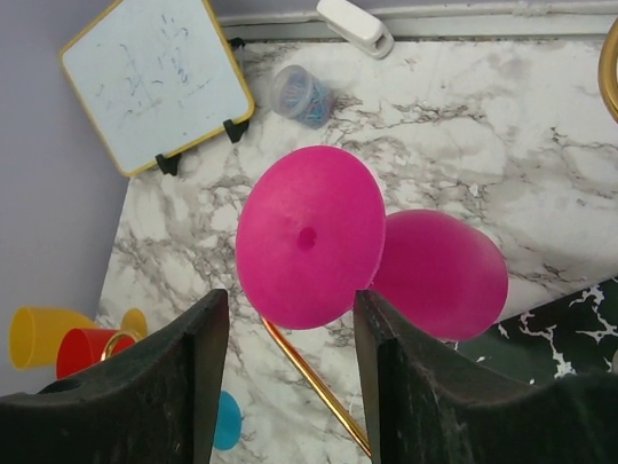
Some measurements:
Is the distance from the camera to the point at [543, 355] greater than the distance to the point at [522, 60]? Format: JSON -> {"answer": false}
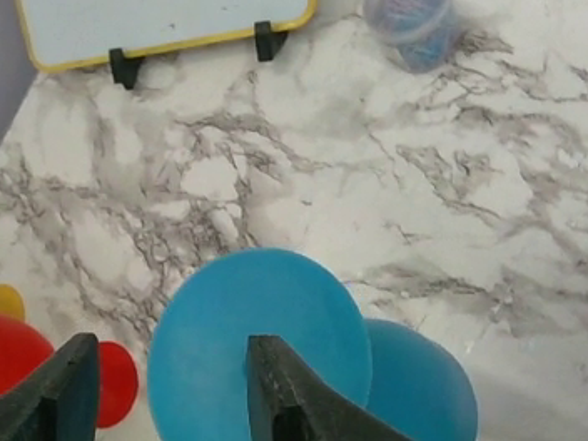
Is the distance from the camera to the point at [264, 356] greater than the distance to the point at [144, 364]? Format: JSON -> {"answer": false}
